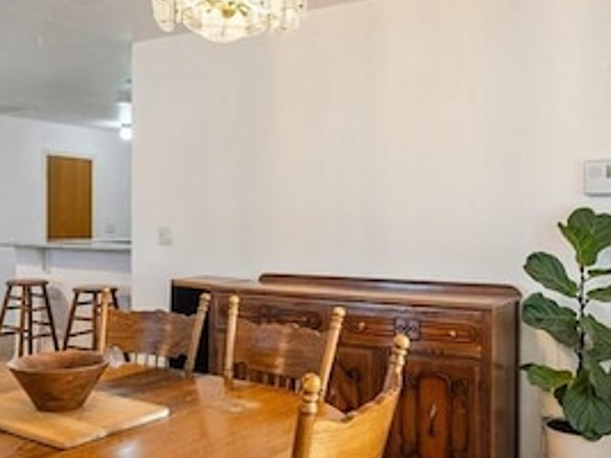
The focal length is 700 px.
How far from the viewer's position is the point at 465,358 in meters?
2.93

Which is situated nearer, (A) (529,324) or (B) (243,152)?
(A) (529,324)

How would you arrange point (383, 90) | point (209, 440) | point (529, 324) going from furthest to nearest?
point (383, 90) → point (529, 324) → point (209, 440)

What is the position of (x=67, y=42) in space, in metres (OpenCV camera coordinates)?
(-1.58, -1.23, 4.57)

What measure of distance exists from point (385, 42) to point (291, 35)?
1.95 feet

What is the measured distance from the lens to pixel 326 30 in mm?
3824

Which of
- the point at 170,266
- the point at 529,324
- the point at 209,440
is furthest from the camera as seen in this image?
the point at 170,266

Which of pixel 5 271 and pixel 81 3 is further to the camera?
pixel 5 271

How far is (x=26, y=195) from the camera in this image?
312 inches

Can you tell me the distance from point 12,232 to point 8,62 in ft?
10.2

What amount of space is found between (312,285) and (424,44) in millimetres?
1358

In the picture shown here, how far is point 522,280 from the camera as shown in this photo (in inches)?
131

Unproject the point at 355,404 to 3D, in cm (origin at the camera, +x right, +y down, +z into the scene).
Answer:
(23, 80, 323)

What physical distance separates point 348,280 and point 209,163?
118cm

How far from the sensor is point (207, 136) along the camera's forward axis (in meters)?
4.26

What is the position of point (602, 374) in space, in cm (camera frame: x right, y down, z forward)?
(116, 57, 277)

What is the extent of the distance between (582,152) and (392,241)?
100 centimetres

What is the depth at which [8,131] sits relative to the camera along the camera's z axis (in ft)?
25.3

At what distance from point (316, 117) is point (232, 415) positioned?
235 cm

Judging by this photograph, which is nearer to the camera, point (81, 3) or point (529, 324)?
point (529, 324)

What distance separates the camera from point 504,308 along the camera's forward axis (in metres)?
3.07

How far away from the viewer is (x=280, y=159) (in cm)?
399

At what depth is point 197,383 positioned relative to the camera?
2163 millimetres
